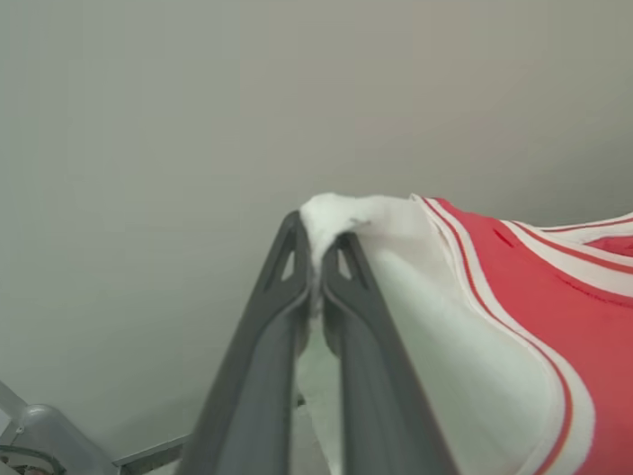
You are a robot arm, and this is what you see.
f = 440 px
Give me the depth of point (309, 133). (in centimetres) Answer in JSON. Answer: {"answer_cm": 38}
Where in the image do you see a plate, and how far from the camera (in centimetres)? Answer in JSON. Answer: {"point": null, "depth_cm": null}
